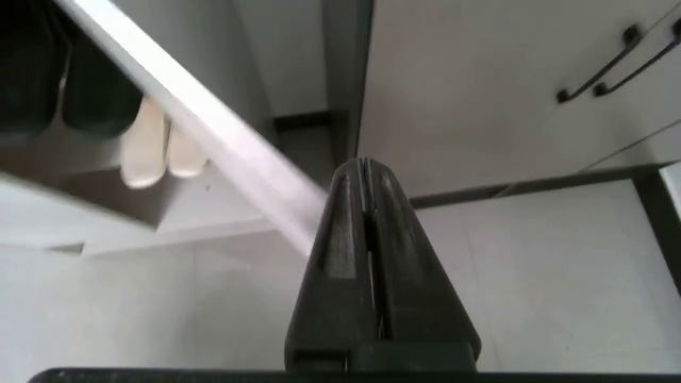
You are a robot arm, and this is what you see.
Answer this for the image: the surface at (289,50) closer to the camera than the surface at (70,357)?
yes

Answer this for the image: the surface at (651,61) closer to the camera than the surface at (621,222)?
yes

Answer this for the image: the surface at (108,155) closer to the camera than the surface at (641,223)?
yes

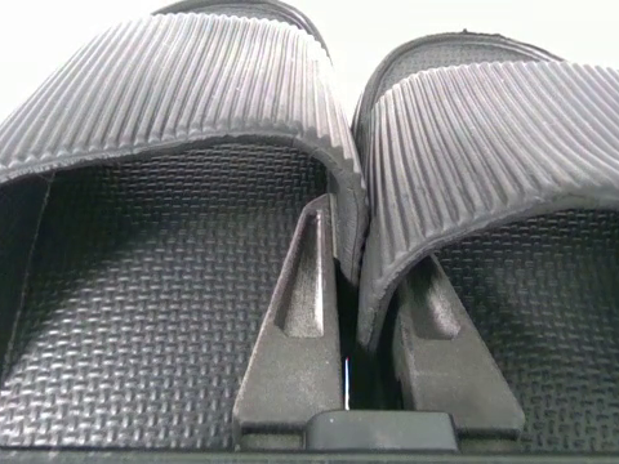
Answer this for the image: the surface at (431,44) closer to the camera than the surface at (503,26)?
yes

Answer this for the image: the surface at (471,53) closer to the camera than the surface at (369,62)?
yes

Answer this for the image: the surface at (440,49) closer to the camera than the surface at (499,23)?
yes

